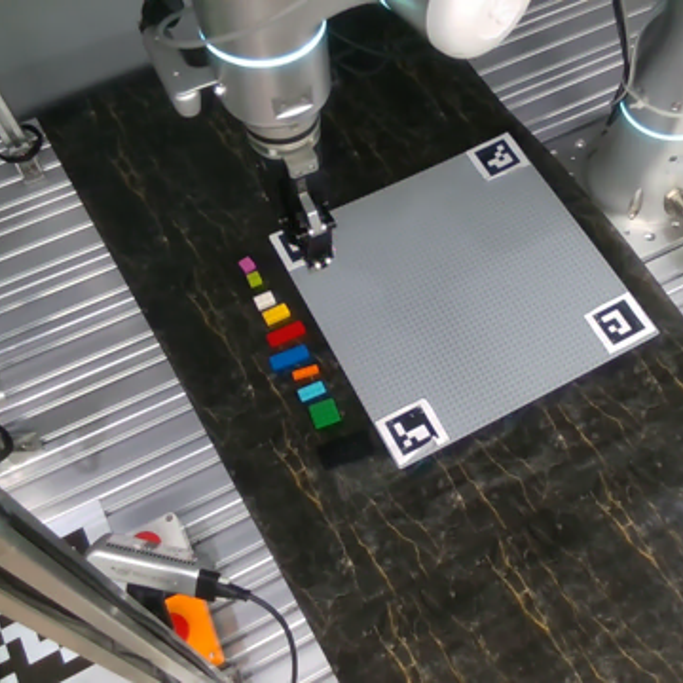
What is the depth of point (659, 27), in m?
0.974
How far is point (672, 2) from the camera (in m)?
0.929
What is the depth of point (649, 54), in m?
1.001
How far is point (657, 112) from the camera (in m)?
1.047
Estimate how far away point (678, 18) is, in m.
0.935
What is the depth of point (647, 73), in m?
1.016
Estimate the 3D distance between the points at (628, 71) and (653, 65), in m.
0.058
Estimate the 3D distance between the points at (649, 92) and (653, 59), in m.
0.042
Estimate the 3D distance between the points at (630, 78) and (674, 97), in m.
0.065
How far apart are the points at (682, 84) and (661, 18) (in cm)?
7.8
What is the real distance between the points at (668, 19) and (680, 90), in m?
0.085
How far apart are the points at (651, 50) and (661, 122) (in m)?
0.094
